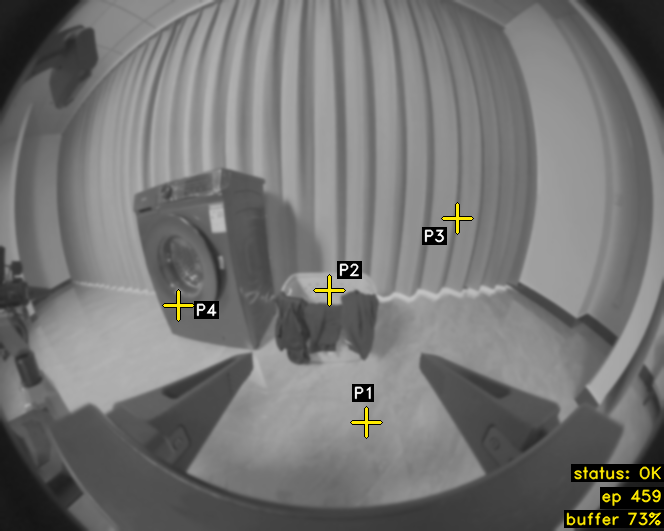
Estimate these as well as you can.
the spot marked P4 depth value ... 71.5 centimetres
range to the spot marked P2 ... 91.7 centimetres
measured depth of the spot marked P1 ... 50.2 centimetres
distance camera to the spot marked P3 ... 114.1 centimetres
